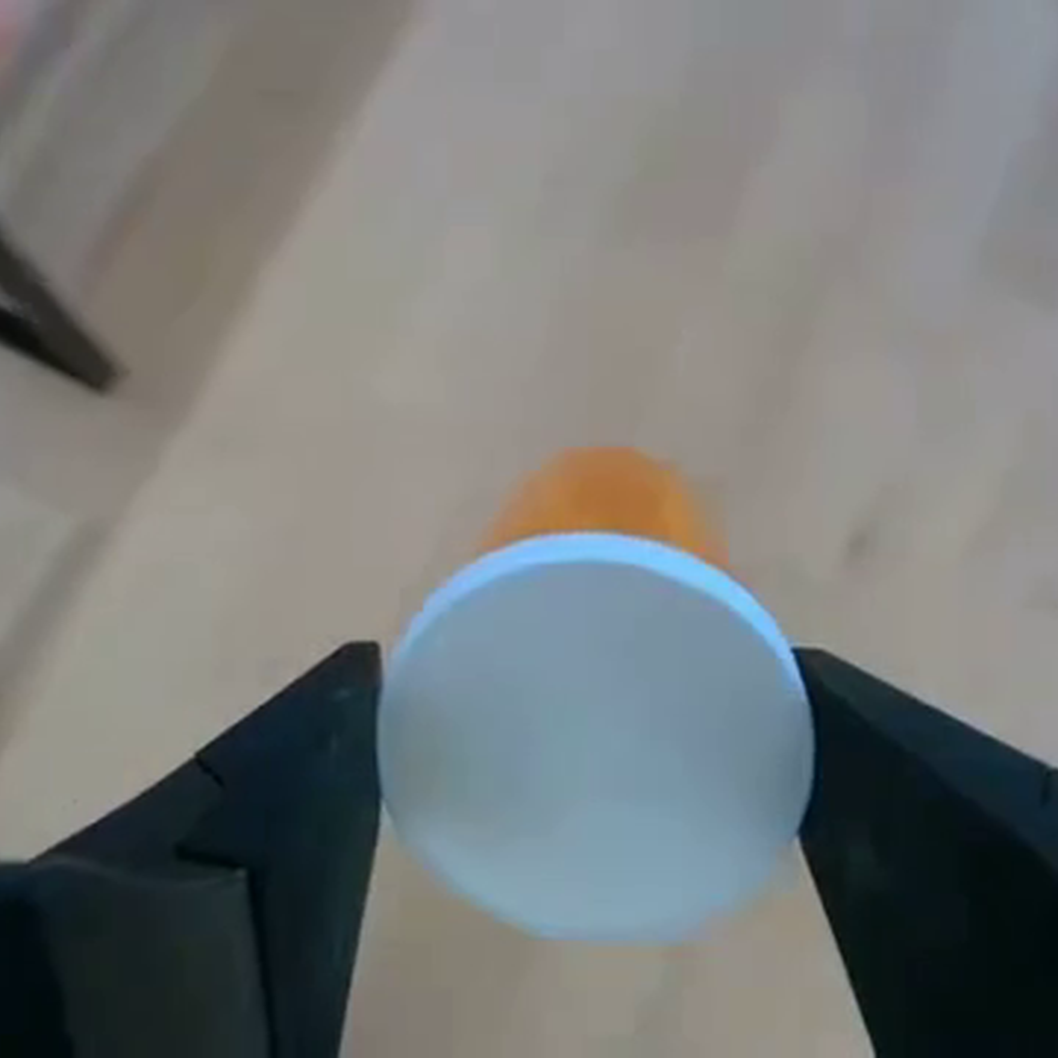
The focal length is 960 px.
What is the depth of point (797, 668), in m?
0.096
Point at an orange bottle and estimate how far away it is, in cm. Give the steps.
Position in the image: (598, 706)
Opposite edges: (444, 581), (779, 858)
Span in pixels = sqrt((779 - 444)^2 + (858 - 581)^2) = 435 px
Physical span ≈ 4.5 cm
Distance = focal length * physical span / span in pixels = 960 * 4.5 / 435 = 9.9 cm
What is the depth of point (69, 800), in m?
0.300
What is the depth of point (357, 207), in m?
0.332
